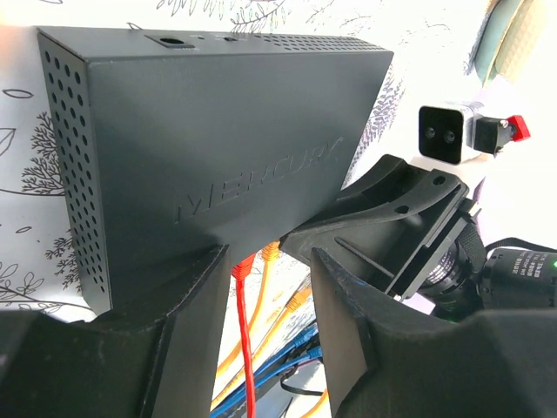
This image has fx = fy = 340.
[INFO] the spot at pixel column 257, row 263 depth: 10 inches.
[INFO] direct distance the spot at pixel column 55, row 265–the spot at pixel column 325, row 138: 5 inches.
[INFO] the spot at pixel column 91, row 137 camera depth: 3 inches.
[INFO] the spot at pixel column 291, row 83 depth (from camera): 5 inches.
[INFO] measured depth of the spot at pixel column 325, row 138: 7 inches.
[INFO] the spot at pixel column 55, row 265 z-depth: 5 inches.
